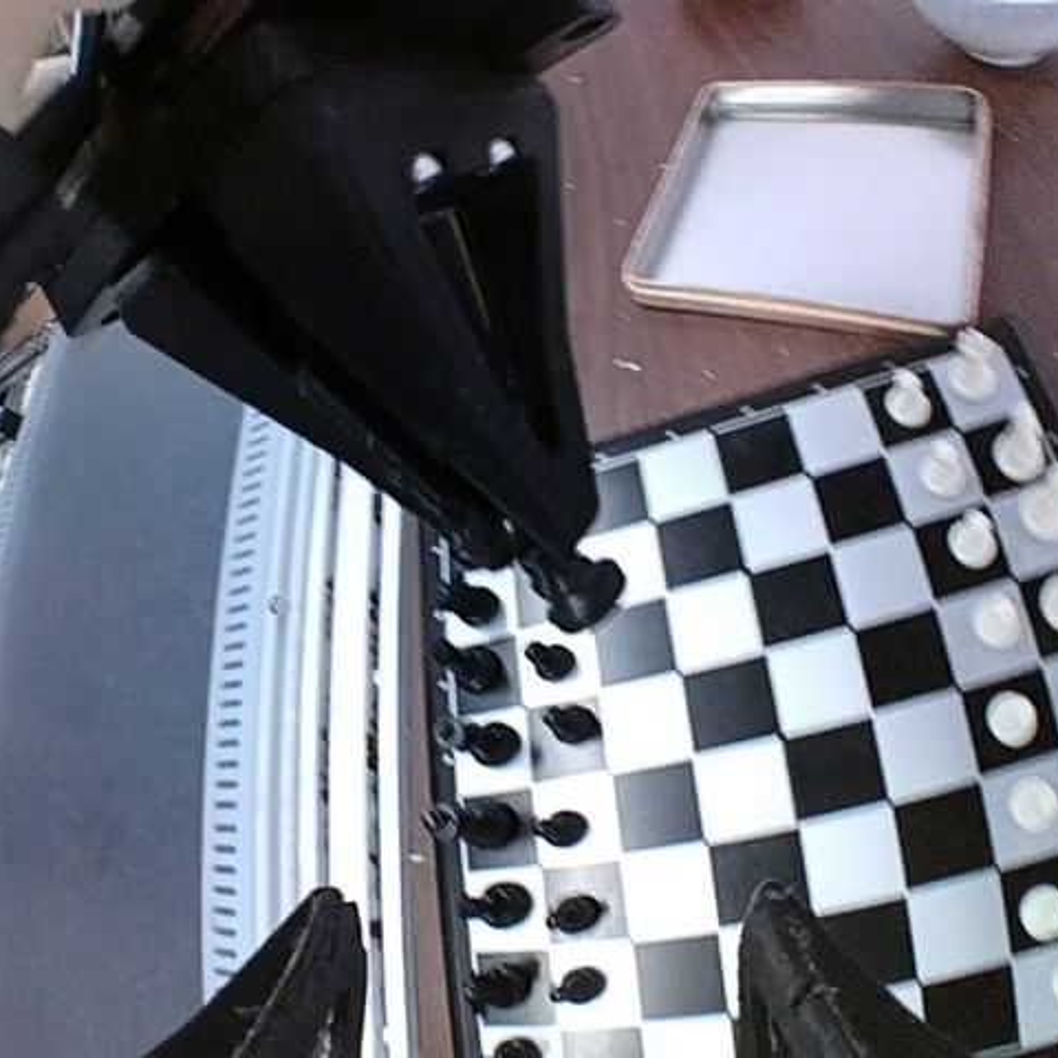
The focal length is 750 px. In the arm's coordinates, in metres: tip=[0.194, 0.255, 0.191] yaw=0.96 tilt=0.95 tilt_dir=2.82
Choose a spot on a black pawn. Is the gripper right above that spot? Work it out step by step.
Black pawn: pixel (477, 666)
Going straight down, the gripper lands at: (736, 889)
Gap right in the picture ≈ -0.092 m
Gap up in the picture ≈ 0.091 m
Picture right, in the arm's axes = (cos(yaw), sin(yaw)) = (cos(0.96), sin(0.96)) = (0.574, 0.819)
Picture up, in the arm's axes = (-sin(yaw), cos(yaw)) = (-0.819, 0.574)
Move = gap right × picture right + gap up × picture up = -0.092 × (0.574, 0.819) + 0.091 × (-0.819, 0.574) = (-0.127, -0.023) m
Target = tip + move = (0.194, 0.255) + (-0.127, -0.023) = (0.067, 0.232) m
Distance to move = √((-0.127)² + (-0.023)²) = 0.129 m
Lined up (within 0.02 m)? 0.129 ≥ 0.02, so no
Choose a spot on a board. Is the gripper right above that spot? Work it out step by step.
Board: pixel (792, 682)
Going straight down, the gripper lands at: (736, 889)
Gap right in the picture ≈ 0.027 m
Gap up in the picture ≈ 0.070 m
Picture right, in the arm's axes = (cos(yaw), sin(yaw)) = (cos(0.96), sin(0.96)) = (0.574, 0.819)
Picture up, in the arm's axes = (-sin(yaw), cos(yaw)) = (-0.819, 0.574)
Move = gap right × picture right + gap up × picture up = 0.027 × (0.574, 0.819) + 0.070 × (-0.819, 0.574) = (-0.042, 0.062) m
Target = tip + move = (0.194, 0.255) + (-0.042, 0.062) = (0.152, 0.317) m
Distance to move = √((-0.042)² + 0.062²) = 0.075 m
Lined up (within 0.02 m)? 0.075 ≥ 0.02, so no
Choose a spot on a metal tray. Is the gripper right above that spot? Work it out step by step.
Metal tray: pixel (812, 203)
Going straight down, the gripper lands at: (736, 889)
Gap right in the picture ≈ 0.085 m
Gap up in the picture ≈ 0.307 m
Picture right, in the arm's axes = (cos(yaw), sin(yaw)) = (cos(0.96), sin(0.96)) = (0.574, 0.819)
Picture up, in the arm's axes = (-sin(yaw), cos(yaw)) = (-0.819, 0.574)
Move = gap right × picture right + gap up × picture up = 0.085 × (0.574, 0.819) + 0.307 × (-0.819, 0.574) = (-0.203, 0.246) m
Target = tip + move = (0.194, 0.255) + (-0.203, 0.246) = (-0.009, 0.501) m
Distance to move = √((-0.203)² + 0.246²) = 0.319 m
Lined up (within 0.02 m)? 0.319 ≥ 0.02, so no
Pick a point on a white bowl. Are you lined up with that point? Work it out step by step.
White bowl: pixel (997, 31)
Going straight down, the gripper lands at: (736, 889)
Gap right in the picture ≈ 0.220 m
Gap up in the picture ≈ 0.366 m
Picture right, in the arm's axes = (cos(yaw), sin(yaw)) = (cos(0.96), sin(0.96)) = (0.574, 0.819)
Picture up, in the arm's axes = (-sin(yaw), cos(yaw)) = (-0.819, 0.574)
Move = gap right × picture right + gap up × picture up = 0.220 × (0.574, 0.819) + 0.366 × (-0.819, 0.574) = (-0.173, 0.390) m
Target = tip + move = (0.194, 0.255) + (-0.173, 0.390) = (0.021, 0.645) m
Distance to move = √((-0.173)² + 0.390²) = 0.427 m
Lined up (within 0.02 m)? 0.427 ≥ 0.02, so no
